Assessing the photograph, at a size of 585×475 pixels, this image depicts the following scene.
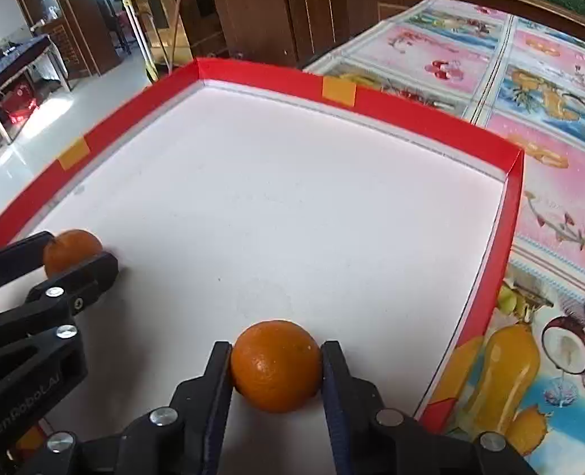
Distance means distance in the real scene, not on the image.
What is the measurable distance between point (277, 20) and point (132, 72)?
204.2 centimetres

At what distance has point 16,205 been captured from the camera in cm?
18.0

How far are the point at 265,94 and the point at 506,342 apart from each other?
22.8 cm

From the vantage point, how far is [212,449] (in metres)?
0.07

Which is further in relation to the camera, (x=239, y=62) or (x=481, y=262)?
(x=239, y=62)

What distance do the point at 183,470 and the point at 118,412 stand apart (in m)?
0.08

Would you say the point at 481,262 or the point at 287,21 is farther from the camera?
the point at 287,21

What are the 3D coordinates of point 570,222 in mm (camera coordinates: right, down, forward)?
(172, -14, 164)

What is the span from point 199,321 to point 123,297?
1.71 inches

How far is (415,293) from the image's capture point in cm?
14.5

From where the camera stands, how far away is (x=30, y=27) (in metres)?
2.89

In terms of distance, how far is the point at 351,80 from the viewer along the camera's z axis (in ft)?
0.90

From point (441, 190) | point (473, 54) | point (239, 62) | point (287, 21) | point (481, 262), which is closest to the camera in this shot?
point (481, 262)

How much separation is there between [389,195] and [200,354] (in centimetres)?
12.4

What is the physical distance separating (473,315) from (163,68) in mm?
2363

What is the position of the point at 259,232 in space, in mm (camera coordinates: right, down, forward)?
(-16, -2, 170)

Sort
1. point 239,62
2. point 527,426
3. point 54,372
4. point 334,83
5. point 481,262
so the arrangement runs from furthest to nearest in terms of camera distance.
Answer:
point 239,62 → point 334,83 → point 481,262 → point 527,426 → point 54,372

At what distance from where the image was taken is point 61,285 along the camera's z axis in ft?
0.38

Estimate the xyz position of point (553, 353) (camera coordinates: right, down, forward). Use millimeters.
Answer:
(120, 49, 119)

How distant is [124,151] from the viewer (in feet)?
0.76

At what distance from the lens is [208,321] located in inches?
5.61

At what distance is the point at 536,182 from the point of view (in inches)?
7.35

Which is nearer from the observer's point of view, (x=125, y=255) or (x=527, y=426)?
(x=527, y=426)
